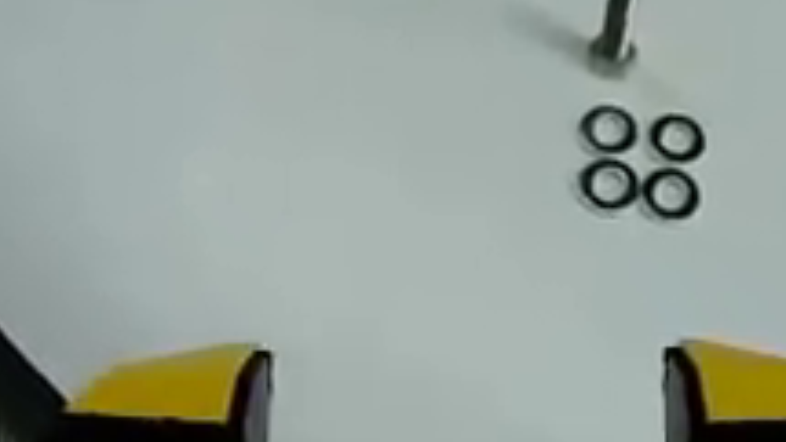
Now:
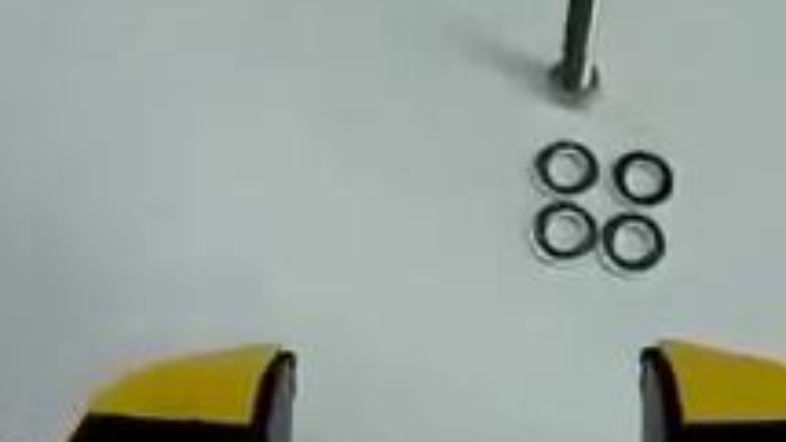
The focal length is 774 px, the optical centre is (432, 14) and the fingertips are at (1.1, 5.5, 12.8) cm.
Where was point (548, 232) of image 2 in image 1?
[593, 185]
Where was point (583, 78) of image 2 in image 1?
[621, 49]
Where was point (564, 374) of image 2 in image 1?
[609, 313]
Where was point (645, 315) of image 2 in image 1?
[678, 261]
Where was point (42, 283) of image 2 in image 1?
[109, 246]
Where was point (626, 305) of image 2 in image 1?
[662, 249]
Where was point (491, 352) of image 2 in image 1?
[541, 294]
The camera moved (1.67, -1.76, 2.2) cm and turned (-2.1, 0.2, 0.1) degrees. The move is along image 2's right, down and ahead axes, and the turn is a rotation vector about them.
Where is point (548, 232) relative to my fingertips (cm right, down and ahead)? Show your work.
In image 1: (593, 185)
Lens distortion: small
Without the rotation = (593, 185) rotated by (2.1, -0.2, -0.1) degrees = (589, 155)
Shift in y = 155 − 232 = -77 px
Pixels from centre = 155 − 14 = 141 px
Depth = (focal length × move down − pixels from centre × move ahead) / shift = (774 × (-1.76) − 141 × 2.2) / (-77) = (-1362.24 − 310.2) / (-77) = -1672.44 / (-77) = 21.7 cm
Right of the camera ≈ 3.3 cm
Down from the camera ≈ 6.3 cm
From the fingertips = (right, down, depth) − fingertips = (3.3, 6.3, 21.7) − (1.1, 5.5, 12.8) = (2.2, 0.8, 8.9) cm
Is that point where the fingertips would close? no
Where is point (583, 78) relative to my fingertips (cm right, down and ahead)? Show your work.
In image 1: (621, 49)
Lens distortion: small
Without the rotation = (621, 49) rotated by (2.1, -0.2, -0.1) degrees = (618, 20)
Shift in y = 20 − 78 = -58 px
Pixels from centre = 20 − 14 = 6 px
Depth = (focal length × move down − pixels from centre × move ahead) / shift = (774 × (-1.76) − 6 × 2.2) / (-58) = (-1362.24 − 13.2) / (-58) = -1375.44 / (-58) = 23.7 cm
Right of the camera = (x − centre x) × depth / focal length = (583 − 432) × 23.7 / 774 = 4.6 cm
Down from the camera = (y − centre y) × depth / focal length = (78 − 14) × 23.7 / 774 = 2.0 cm
From the fingertips = (right, down, depth) − fingertips = (4.6, 2.0, 23.7) − (1.1, 5.5, 12.8) = (3.5, -3.5, 10.9) cm
Is that point where the fingertips would close? no
